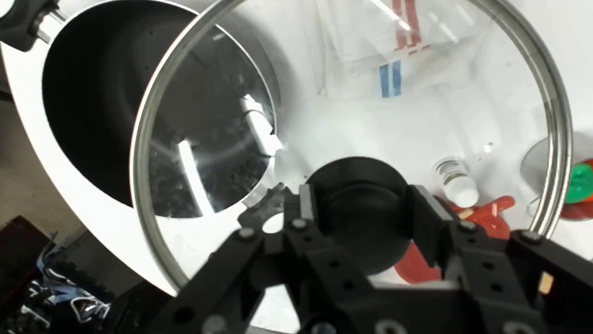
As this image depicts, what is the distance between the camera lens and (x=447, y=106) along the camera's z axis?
1.400 feet

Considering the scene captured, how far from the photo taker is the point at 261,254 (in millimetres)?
113

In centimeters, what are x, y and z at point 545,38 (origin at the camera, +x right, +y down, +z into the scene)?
(27.2, -14.3, 37.4)

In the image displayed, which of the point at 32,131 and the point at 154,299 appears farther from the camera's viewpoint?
the point at 154,299

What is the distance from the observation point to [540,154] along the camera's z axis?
1.448 ft

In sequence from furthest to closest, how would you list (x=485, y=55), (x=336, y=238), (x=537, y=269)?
(x=485, y=55)
(x=336, y=238)
(x=537, y=269)

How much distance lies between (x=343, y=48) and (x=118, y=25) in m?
0.25

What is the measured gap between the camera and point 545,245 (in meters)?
0.11

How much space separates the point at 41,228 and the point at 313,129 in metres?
1.60

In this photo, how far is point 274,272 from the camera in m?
0.12

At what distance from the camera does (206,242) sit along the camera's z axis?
0.56 m

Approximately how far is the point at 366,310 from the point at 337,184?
0.281 feet

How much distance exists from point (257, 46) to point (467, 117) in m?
0.28

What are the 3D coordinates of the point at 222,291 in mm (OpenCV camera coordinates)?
(-20, 33, 91)

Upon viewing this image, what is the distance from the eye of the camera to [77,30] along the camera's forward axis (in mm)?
338

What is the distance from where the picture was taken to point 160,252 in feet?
0.69

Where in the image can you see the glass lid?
(352, 125)

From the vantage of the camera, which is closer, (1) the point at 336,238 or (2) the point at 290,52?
(1) the point at 336,238
